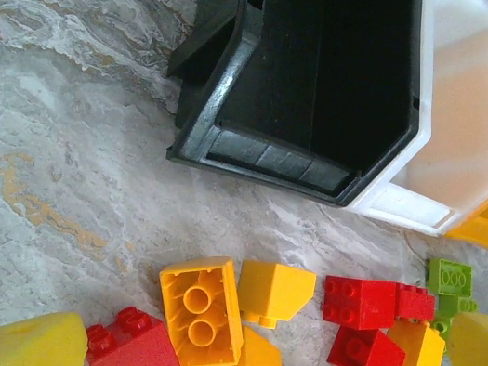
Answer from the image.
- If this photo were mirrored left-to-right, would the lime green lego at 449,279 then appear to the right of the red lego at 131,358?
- no
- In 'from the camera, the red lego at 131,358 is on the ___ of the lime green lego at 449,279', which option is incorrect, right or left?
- right
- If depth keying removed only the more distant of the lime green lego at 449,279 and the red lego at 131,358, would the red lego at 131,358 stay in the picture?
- yes
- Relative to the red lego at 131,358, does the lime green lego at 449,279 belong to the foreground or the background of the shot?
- the background
